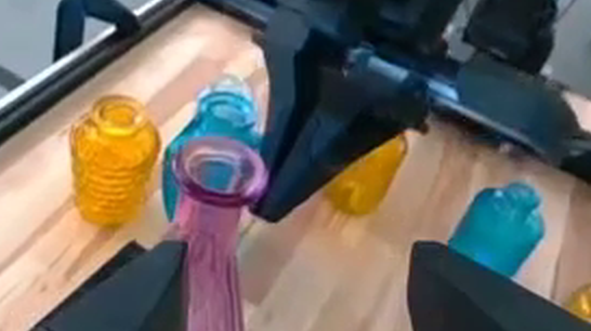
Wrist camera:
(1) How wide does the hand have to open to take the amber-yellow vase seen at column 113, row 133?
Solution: ~67 mm
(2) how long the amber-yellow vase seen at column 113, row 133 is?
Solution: ~109 mm
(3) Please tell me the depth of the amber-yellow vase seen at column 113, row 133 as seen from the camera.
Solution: ~545 mm
